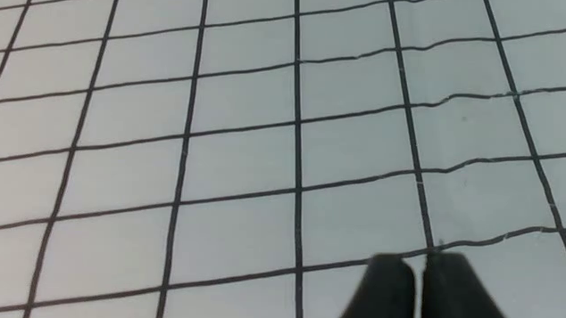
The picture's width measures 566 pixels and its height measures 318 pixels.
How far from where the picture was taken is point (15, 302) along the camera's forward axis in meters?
0.303

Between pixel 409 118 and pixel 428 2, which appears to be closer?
pixel 409 118

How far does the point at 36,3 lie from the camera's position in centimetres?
44.0

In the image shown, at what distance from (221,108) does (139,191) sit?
0.176 feet

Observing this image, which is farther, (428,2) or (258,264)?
(428,2)

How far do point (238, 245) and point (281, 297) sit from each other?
30 mm

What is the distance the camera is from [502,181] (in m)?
0.301

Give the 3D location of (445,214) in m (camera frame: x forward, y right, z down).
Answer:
(0.296, 0.060, 0.021)

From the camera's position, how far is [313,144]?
334mm

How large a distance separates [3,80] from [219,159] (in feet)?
0.406

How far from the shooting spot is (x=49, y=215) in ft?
1.082

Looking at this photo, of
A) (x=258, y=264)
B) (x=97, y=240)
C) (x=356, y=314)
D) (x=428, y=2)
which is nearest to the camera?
(x=356, y=314)

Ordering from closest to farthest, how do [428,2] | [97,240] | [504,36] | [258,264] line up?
1. [258,264]
2. [97,240]
3. [504,36]
4. [428,2]

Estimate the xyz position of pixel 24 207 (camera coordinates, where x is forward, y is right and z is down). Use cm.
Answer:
(33.5, -9.9, 1.8)

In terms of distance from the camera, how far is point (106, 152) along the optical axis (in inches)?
13.80

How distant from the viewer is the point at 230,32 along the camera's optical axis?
39.7 cm

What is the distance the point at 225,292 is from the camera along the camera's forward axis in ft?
0.949

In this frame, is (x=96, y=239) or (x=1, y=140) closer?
(x=96, y=239)

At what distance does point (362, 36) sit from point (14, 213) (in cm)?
16.7

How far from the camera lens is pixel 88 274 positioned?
0.306 meters

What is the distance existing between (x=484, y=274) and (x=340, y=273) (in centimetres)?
5.0

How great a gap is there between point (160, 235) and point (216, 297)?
0.126 feet

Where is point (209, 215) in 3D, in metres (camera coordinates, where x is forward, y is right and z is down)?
(0.316, -0.028, 0.021)
